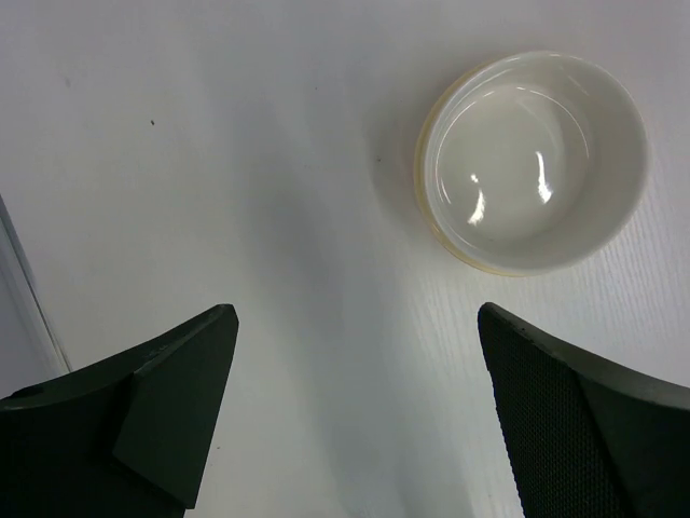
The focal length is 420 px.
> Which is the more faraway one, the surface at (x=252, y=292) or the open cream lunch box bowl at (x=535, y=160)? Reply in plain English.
The farther one is the surface at (x=252, y=292).
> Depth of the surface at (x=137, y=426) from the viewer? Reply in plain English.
About 8.5 cm.
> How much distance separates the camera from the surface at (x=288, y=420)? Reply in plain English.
The camera is 31.0 cm from the surface at (x=288, y=420).
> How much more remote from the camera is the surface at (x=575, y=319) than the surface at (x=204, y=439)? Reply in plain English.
Around 15.2 cm deeper.
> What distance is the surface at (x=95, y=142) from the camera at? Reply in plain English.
I'd estimate 28.4 cm.
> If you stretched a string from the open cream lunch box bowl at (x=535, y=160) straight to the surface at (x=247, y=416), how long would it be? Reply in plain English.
It's about 26.4 cm.
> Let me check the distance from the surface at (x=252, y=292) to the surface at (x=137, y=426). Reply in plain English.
Just about 21.0 cm.
